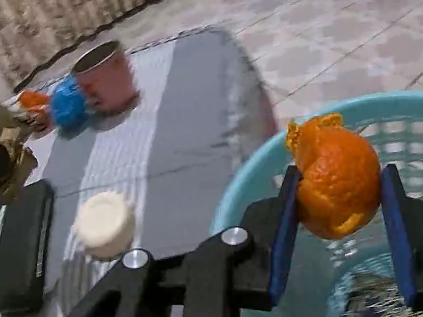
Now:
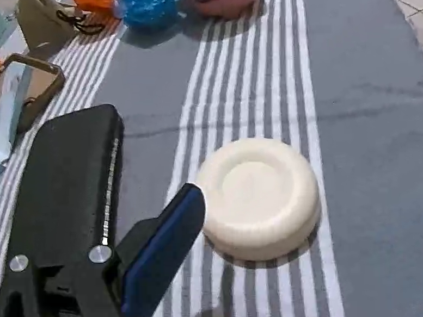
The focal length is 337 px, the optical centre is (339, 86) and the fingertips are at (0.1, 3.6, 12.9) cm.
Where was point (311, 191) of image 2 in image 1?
[126, 217]
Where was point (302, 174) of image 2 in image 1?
[122, 209]
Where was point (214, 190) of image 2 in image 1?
[84, 219]
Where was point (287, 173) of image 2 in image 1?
[115, 209]
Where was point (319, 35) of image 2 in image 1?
[164, 118]
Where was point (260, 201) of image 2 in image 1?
[102, 224]
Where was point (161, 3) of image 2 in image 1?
[73, 109]
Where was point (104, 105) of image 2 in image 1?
[42, 181]
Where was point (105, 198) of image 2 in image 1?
[41, 234]
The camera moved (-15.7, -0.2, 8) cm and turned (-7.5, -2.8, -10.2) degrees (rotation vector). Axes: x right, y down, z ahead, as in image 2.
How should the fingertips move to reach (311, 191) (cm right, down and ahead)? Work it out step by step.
In image 1: (126, 217)
Lens distortion: too large to triangulate
Estimated depth ≈ 14.6 cm
Right of the camera ≈ -1.3 cm
Down from the camera ≈ 4.7 cm
Offset = (right, down, depth) - fingertips = (-1.3, 4.7, 14.6) - (0.1, 3.6, 12.9) = (-1.4, 1.1, 1.7) cm
Between the fingers? maybe
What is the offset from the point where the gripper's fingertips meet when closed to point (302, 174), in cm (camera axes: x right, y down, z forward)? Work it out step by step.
In image 1: (122, 209)
Lens distortion: too large to triangulate
Estimated depth ≈ 14.9 cm
Right of the camera = (x - centre x) × depth / focal length = (302 - 339) × 14.9 / 337 = -1.6 cm
Down from the camera = (y - centre y) × depth / focal length = (174 - 86) × 14.9 / 337 = 3.9 cm
Offset = (right, down, depth) - fingertips = (-1.6, 3.9, 14.9) - (0.1, 3.6, 12.9) = (-1.7, 0.3, 2.0) cm
Between the fingers? no
